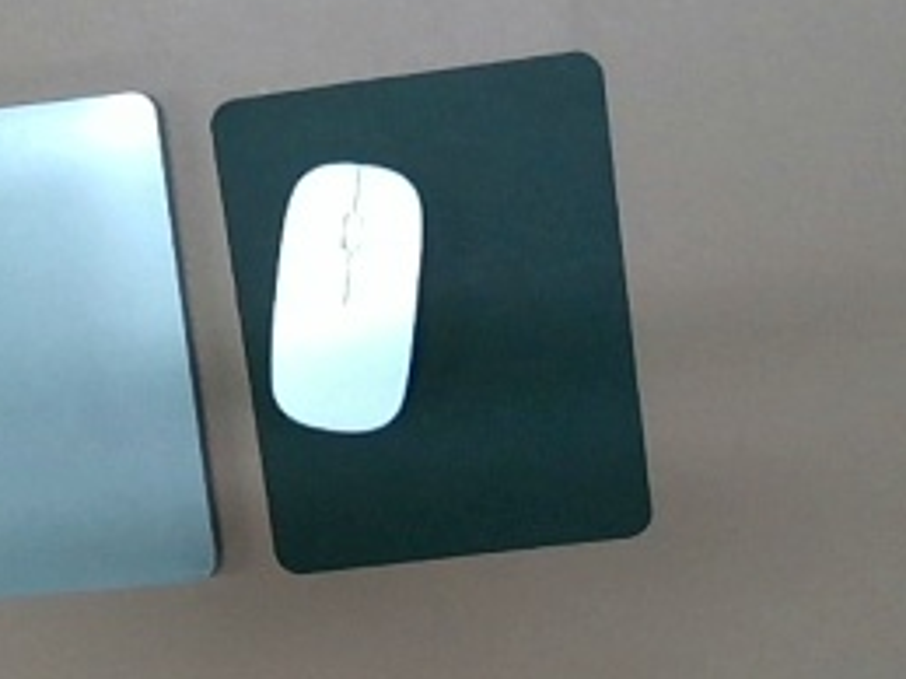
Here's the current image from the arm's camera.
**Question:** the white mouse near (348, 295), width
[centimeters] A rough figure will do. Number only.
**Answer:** 6

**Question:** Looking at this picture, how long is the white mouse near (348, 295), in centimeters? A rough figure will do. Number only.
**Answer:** 11

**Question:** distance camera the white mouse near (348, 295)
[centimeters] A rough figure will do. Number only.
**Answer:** 55

